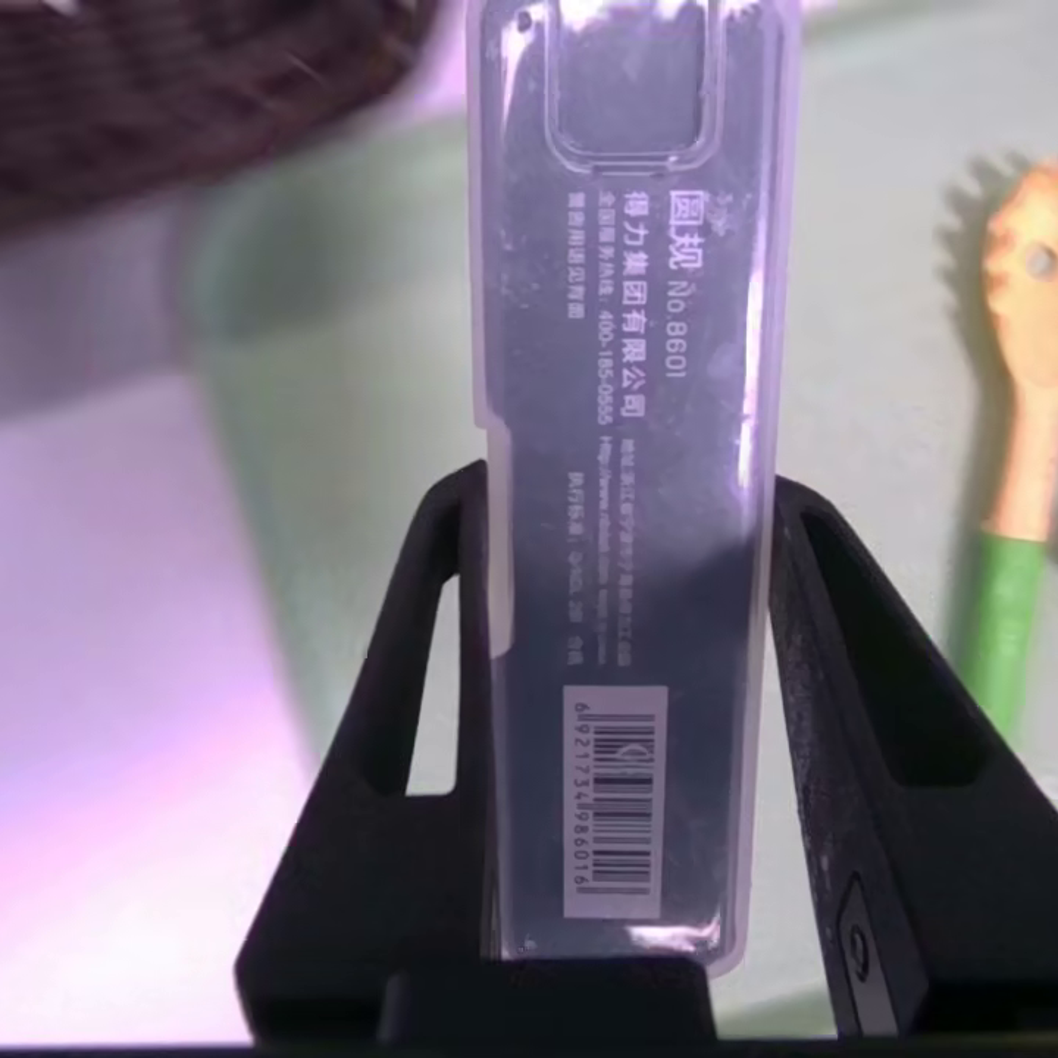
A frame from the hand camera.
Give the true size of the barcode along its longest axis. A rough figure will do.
~4cm
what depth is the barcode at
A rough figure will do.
~15cm
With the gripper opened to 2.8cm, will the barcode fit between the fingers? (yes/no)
yes
